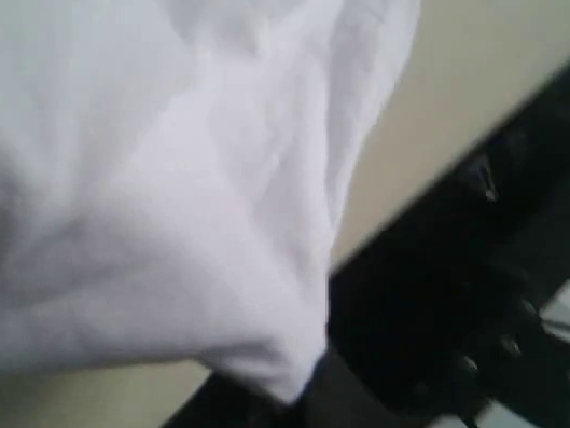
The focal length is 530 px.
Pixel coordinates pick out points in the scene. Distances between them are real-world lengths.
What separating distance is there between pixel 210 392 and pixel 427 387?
27.9cm

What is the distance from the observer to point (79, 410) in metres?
0.21

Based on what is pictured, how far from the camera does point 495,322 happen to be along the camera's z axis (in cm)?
31.1

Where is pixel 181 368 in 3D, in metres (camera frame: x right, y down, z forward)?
(-0.046, 0.068, 0.235)

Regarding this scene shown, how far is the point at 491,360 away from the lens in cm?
30.6

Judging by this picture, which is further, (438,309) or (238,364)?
(438,309)

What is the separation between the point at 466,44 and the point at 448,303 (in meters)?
0.16

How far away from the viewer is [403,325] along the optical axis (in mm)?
344

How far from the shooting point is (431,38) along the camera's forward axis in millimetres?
252

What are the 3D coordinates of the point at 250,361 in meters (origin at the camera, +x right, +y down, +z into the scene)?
(-0.006, 0.025, 0.091)

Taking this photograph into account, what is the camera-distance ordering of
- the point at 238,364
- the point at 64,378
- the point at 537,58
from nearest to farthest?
the point at 238,364 < the point at 64,378 < the point at 537,58

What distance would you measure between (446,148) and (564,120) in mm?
105

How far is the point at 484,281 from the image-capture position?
13.35 inches

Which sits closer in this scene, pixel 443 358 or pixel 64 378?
pixel 64 378

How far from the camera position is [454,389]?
0.32 meters

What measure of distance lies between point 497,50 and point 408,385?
0.677 feet

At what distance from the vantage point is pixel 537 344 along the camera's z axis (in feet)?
0.99

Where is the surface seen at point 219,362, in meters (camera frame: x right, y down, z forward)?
(-0.011, 0.025, 0.090)

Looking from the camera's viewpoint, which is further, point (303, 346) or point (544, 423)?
point (544, 423)

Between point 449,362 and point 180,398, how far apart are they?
0.16 metres

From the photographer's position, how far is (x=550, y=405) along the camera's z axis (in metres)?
0.28

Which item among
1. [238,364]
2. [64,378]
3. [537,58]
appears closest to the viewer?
[238,364]

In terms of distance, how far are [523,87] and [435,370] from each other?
17.1 centimetres
